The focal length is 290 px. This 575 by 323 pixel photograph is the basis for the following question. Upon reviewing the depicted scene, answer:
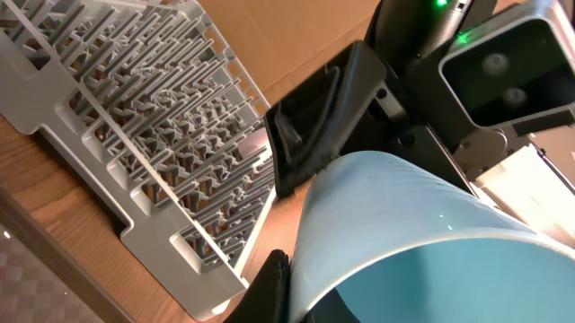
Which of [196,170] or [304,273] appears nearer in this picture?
[304,273]

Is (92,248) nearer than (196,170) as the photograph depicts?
Yes

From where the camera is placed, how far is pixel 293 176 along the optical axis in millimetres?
96

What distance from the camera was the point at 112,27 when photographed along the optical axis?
0.48m

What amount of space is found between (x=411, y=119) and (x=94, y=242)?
356mm

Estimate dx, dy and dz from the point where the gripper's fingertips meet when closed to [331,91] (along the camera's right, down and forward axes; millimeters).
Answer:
(18, -63, 24)

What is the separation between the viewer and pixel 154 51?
0.55 meters

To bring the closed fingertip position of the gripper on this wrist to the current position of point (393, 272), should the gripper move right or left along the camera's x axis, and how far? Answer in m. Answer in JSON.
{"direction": "right", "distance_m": 0.047}

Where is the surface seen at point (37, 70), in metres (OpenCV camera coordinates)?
(-0.262, -0.095, 0.299)

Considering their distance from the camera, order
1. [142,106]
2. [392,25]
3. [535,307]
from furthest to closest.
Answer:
[142,106] → [392,25] → [535,307]

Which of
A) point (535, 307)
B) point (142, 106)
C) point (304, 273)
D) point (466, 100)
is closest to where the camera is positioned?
point (304, 273)

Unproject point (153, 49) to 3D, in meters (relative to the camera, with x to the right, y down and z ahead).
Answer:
(-0.255, -0.209, 0.539)

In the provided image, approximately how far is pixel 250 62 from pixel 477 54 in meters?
0.78

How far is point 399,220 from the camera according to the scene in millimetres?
71

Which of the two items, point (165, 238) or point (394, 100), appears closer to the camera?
point (394, 100)

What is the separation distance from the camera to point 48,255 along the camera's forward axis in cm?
28.5

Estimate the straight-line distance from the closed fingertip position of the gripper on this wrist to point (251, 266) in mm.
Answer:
490

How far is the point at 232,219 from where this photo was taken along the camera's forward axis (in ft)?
1.74

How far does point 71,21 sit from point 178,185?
27.2cm

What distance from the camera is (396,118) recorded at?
16.1cm

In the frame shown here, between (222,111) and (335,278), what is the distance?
684 mm

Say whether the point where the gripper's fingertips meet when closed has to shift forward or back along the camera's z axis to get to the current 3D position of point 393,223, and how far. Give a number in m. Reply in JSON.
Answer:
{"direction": "back", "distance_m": 0.025}

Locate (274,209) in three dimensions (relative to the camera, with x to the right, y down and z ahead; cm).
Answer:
(-4.0, 12.0, 74.2)

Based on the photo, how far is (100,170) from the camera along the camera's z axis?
32.5cm

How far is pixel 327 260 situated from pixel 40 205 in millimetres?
357

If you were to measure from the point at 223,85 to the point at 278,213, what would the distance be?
349mm

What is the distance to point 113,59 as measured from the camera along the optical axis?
17.85 inches
